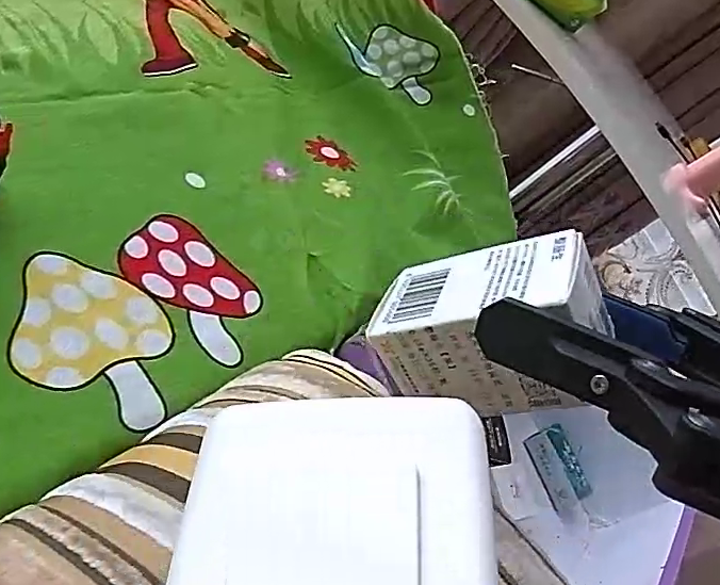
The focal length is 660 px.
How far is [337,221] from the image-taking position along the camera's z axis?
341mm

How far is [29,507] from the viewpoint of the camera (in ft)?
0.50

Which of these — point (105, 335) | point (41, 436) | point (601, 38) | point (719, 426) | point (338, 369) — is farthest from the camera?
point (601, 38)

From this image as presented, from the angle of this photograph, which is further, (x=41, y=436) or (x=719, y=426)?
(x=41, y=436)

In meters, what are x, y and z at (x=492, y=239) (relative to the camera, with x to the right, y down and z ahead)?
(0.095, -0.040, 0.467)

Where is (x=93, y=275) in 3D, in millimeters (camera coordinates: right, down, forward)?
(-99, -10, 233)

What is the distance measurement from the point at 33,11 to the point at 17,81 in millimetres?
68

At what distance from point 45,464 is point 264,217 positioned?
0.542ft

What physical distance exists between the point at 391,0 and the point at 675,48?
46.93 inches

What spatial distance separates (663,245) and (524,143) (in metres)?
0.52

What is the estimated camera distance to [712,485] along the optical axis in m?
0.13

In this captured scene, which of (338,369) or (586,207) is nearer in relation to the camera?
(338,369)

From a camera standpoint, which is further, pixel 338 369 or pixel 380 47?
pixel 380 47

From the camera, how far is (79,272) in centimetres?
22.9

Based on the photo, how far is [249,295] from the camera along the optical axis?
278 millimetres

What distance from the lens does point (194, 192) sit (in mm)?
293

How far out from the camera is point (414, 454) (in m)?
0.12

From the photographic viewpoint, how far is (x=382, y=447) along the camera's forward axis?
4.97 inches

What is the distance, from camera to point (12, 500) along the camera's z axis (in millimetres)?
168

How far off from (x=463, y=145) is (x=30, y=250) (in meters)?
0.34

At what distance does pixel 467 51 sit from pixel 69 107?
1034 mm

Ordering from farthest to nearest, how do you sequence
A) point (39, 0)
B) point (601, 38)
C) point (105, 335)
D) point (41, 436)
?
1. point (601, 38)
2. point (39, 0)
3. point (105, 335)
4. point (41, 436)

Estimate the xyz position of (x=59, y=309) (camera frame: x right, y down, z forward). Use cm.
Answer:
(-10.5, 0.2, 21.5)
